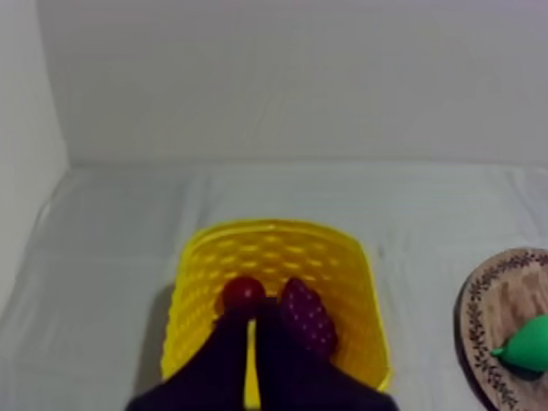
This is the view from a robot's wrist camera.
**i need the depth for the grapes at 309,314
Reply in plain English.**
The grapes at 309,314 lie at roughly 43 centimeters from the camera.

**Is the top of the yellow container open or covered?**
Open at the top

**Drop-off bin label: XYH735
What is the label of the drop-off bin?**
The drop-off bin label is XYH735.

**Check if the point at 242,292 is closer to camera than the point at 158,234.**
Yes.

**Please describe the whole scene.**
A yellow basket holding a round red item and a bunch of purple grapes sits on a pale, slightly creased surface. To the right is a round, brown patterned plate with a green object on it, and a plain light wall stands behind. Dark gripper parts show at the bottom of the view.

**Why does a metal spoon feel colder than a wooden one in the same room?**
Metal conducts heat away from your hand faster than wood does.

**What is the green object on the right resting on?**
The green object is resting on a round plate with a dark patterned rim.

